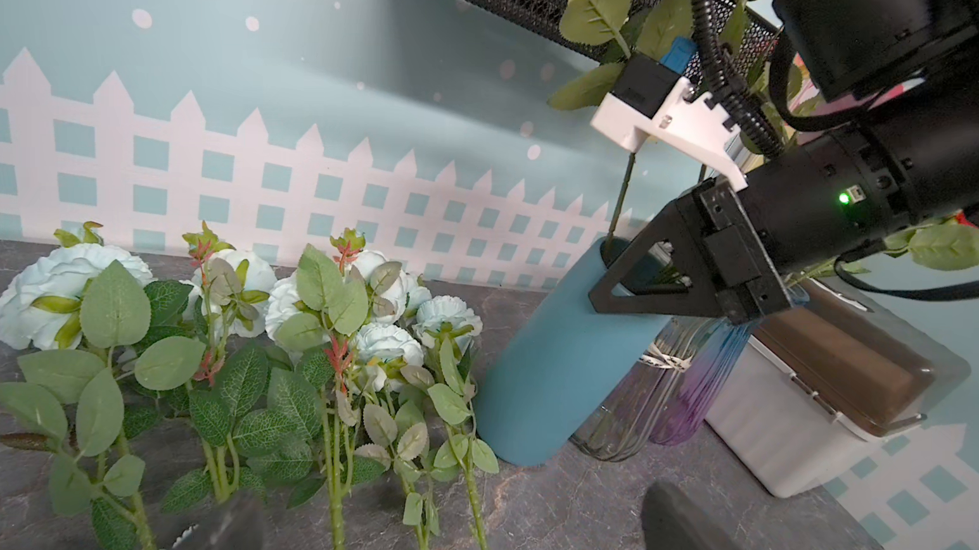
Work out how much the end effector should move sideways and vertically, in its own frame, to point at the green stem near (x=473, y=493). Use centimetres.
right: 1.7, then down: 20.4
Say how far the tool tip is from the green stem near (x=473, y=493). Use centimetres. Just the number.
25.9
